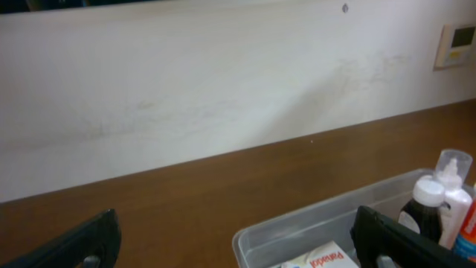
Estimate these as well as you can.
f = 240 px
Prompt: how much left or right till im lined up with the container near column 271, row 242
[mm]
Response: Right 42 millimetres

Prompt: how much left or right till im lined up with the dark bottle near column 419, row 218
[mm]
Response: Right 233 millimetres

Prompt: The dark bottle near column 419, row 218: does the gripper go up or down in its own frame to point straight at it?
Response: Down

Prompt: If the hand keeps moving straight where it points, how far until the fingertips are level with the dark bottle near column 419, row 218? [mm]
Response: Around 159 millimetres

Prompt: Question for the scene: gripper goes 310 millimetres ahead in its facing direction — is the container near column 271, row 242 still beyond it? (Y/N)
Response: N

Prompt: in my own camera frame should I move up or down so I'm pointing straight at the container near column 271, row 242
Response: Down

